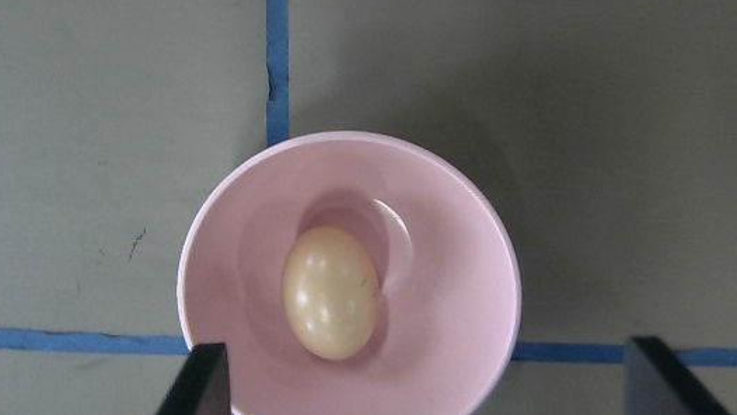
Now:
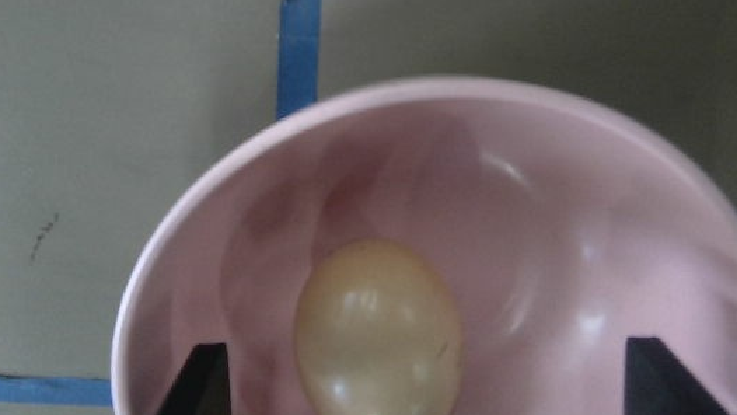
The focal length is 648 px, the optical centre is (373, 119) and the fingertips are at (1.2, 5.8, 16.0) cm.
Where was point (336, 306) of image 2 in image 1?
[303, 264]
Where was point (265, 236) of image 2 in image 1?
[263, 229]
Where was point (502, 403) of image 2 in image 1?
[402, 326]
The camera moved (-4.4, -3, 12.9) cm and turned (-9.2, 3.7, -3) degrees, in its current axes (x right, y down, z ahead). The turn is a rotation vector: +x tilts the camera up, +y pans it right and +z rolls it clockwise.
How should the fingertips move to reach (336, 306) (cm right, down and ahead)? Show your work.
In image 1: (303, 264)
Lens distortion: small
Corrected for the turn = (303, 264) rotated by (9.2, -3.7, 3) degrees = (258, 154)
Disparity in y = 154 - 306 = -152 px
Pixels from centre = 154 - 119 = 35 px
Depth = (focal length * move down - pixels from centre * move ahead) / disparity = (648 * (-3) - 35 * 12.9) / (-152) = (-1944 - 451.5) / (-152) = -2395.5 / (-152) = 15.8 cm
Right of the camera = (x - centre x) * depth / focal length = (336 - 373) * 15.8 / 648 = -0.9 cm
Down from the camera = (y - centre y) * depth / focal length = (306 - 119) * 15.8 / 648 = 4.6 cm
From the fingertips = (right, down, depth) - fingertips = (-0.9, 4.6, 15.8) - (1.2, 5.8, 16.0) = (-2.1, -1.2, -0.2) cm
Is that point where the fingertips would close? maybe
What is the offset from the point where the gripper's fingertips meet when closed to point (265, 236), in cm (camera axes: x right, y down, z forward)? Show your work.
In image 1: (263, 229)
Lens distortion: small
Corrected for the turn = (263, 229) rotated by (9.2, -3.7, 3) degrees = (218, 118)
Disparity in y = 118 - 236 = -118 px
Pixels from centre = 118 - 119 = -1 px
Depth = (focal length * move down - pixels from centre * move ahead) / disparity = (648 * (-3) - (-1) * 12.9) / (-118) = (-1944 - (-12.9)) / (-118) = -1931.1 / (-118) = 16.4 cm
Right of the camera = (x - centre x) * depth / focal length = (265 - 373) * 16.4 / 648 = -2.7 cm
Down from the camera = (y - centre y) * depth / focal length = (236 - 119) * 16.4 / 648 = 3.0 cm
From the fingertips = (right, down, depth) - fingertips = (-2.7, 3.0, 16.4) - (1.2, 5.8, 16.0) = (-3.9, -2.8, 0.4) cm
Is that point where the fingertips would close? no
